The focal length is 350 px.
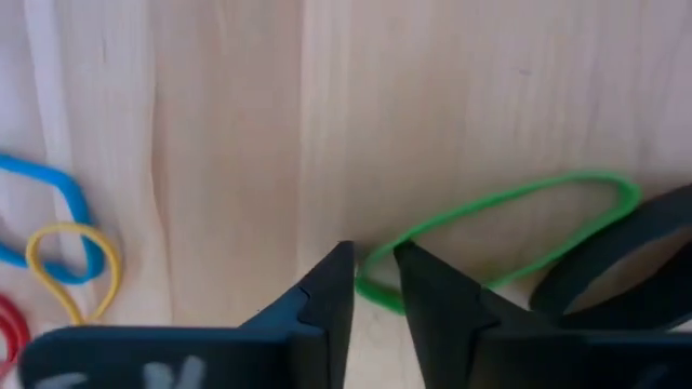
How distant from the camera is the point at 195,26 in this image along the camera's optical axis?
0.092 metres

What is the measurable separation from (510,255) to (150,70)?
11.1cm

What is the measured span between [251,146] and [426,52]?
5.2cm

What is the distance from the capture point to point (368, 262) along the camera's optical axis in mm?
99

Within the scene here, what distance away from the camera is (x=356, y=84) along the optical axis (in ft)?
0.286

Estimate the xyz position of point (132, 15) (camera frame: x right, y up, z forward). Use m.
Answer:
(-0.059, 0.050, 0.095)

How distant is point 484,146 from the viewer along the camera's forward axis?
8.6 centimetres

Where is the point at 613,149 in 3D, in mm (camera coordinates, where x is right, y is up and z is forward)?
(61, 11, 81)

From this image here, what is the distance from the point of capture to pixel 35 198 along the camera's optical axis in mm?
117

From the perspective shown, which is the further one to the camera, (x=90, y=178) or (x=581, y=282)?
(x=90, y=178)

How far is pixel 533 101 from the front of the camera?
0.080 m

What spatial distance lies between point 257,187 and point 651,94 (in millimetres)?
97

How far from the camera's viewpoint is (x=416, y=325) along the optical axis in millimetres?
88

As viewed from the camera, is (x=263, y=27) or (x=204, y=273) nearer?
(x=263, y=27)

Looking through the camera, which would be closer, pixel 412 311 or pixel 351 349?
pixel 351 349

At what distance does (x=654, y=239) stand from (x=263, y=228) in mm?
98

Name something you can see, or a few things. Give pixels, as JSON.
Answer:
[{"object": "green rubber band", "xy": [497, 231]}]

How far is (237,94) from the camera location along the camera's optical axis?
0.309 feet
